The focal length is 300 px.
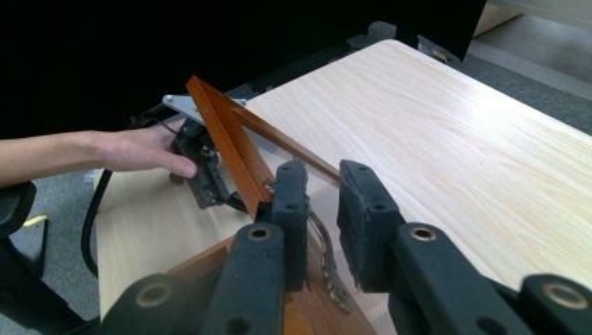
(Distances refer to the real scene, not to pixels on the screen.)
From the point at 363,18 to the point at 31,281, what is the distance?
4.560ft

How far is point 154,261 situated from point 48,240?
131.7 cm

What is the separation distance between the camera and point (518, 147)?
1.247 ft

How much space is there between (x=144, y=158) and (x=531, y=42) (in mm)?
1994

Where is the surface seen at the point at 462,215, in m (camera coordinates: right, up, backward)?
(0.185, -0.054, -0.334)

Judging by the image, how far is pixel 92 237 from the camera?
1240 mm

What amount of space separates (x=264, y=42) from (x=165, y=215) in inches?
35.15

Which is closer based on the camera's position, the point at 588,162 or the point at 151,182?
the point at 588,162

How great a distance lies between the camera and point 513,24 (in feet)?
5.664

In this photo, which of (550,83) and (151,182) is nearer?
(151,182)

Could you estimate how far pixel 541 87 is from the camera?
1360 millimetres

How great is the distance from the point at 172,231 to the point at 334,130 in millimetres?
266

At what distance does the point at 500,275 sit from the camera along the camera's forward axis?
0.287 meters

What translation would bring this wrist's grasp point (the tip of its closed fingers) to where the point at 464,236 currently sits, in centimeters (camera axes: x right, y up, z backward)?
(16.9, -6.7, -20.6)

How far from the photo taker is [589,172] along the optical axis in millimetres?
342

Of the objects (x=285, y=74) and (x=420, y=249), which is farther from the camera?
(x=285, y=74)

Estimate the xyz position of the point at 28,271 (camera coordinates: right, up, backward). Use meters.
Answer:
(-0.374, -0.146, -0.423)

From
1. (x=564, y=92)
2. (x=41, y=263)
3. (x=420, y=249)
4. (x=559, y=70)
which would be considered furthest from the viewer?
(x=559, y=70)

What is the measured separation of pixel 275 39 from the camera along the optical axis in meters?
1.144

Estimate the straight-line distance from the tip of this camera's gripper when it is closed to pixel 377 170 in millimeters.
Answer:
299

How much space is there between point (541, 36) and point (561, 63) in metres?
0.259

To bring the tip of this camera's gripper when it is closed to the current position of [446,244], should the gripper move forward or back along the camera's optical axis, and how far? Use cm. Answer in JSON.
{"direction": "back", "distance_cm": 4.7}

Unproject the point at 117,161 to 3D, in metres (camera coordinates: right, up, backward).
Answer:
(-0.206, 0.007, -0.351)

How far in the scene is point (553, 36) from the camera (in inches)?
62.46

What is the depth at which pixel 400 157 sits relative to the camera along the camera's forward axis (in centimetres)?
40.3

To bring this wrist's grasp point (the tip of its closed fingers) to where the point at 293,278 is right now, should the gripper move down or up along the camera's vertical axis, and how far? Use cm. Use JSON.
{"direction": "down", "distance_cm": 2.3}

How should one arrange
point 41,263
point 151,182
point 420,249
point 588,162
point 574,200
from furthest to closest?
point 41,263 > point 151,182 > point 588,162 > point 574,200 > point 420,249
